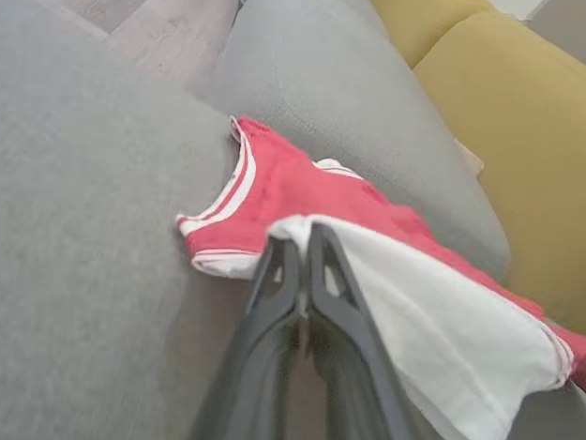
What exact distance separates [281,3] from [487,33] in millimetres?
700

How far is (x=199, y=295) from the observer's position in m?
0.232

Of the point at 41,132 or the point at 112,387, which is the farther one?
the point at 41,132

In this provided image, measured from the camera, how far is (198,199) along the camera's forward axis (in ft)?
0.930

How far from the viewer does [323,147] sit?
0.632 meters

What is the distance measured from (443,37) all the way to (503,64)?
41.5 cm

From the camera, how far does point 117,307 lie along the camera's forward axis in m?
0.201

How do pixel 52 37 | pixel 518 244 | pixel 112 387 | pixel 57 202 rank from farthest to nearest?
1. pixel 518 244
2. pixel 52 37
3. pixel 57 202
4. pixel 112 387

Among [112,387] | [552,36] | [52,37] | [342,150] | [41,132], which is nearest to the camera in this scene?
[112,387]

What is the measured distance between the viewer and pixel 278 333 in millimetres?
77

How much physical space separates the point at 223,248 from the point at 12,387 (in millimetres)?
114

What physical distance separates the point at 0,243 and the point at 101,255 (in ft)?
0.135

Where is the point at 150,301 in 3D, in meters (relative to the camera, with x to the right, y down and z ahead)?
(-0.065, 0.037, 0.213)

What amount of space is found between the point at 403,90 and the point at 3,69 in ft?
2.994

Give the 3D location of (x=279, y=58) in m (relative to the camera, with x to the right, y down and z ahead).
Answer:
(-0.022, -0.264, 0.735)

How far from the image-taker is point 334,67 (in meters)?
0.802

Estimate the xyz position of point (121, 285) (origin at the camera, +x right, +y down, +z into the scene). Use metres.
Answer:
(-0.077, 0.029, 0.209)

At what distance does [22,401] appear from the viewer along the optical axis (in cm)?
15.8

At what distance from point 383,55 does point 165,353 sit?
1121 mm

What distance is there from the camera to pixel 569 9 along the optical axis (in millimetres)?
1573

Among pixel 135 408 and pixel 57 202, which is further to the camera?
pixel 57 202

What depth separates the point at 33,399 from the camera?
0.160 m

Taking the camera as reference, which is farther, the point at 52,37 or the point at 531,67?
the point at 531,67
